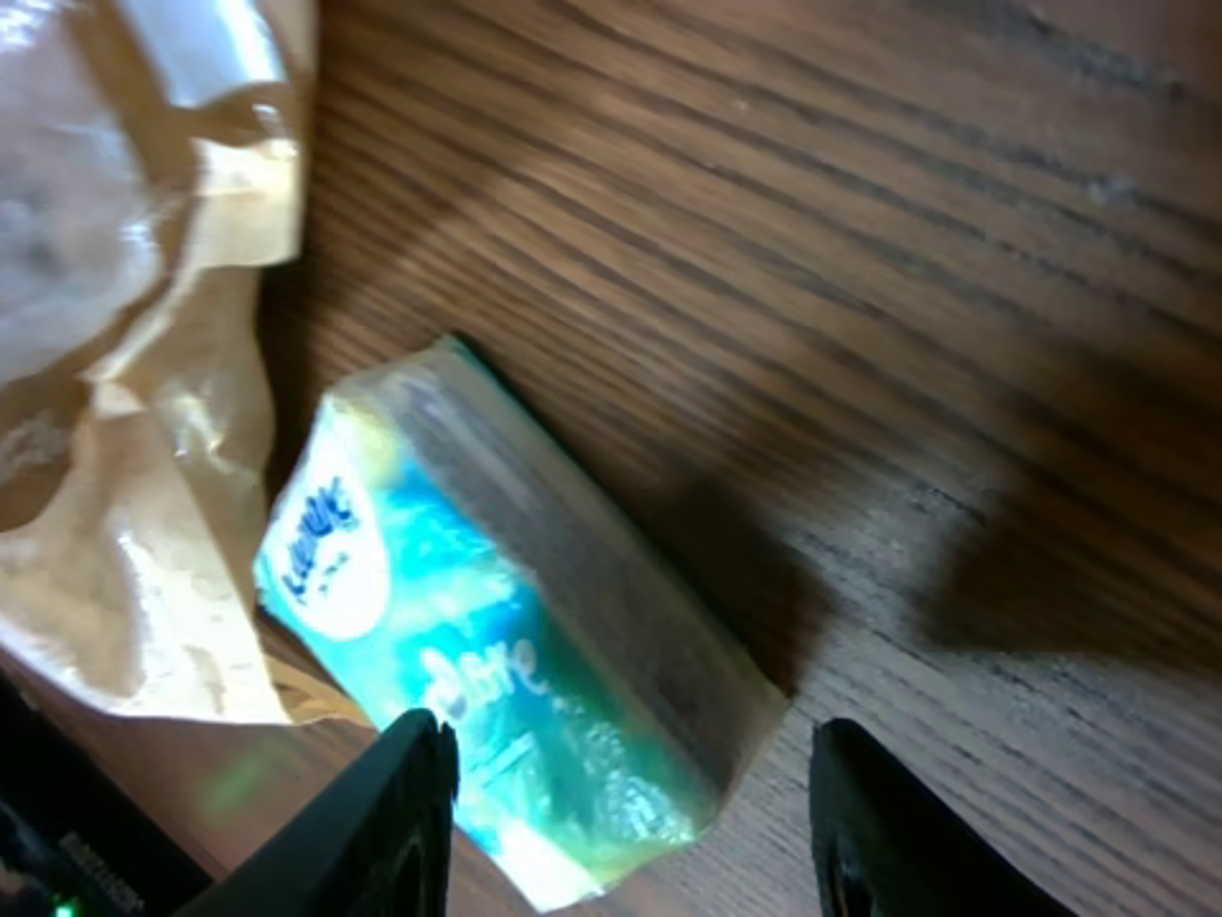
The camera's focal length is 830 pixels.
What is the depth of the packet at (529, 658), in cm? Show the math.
Real size ≈ 7.2 cm
Opposite edges: (317, 420), (692, 840)
Size in pixels = √((692 − 317)² + (840 − 420)²) = 563 px
Depth = focal length × real size / size in pixels = 830 × 7.2 / 563 = 10.6 cm
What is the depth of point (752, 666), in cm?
11.4
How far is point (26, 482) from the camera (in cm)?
10.7
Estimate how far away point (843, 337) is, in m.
0.092
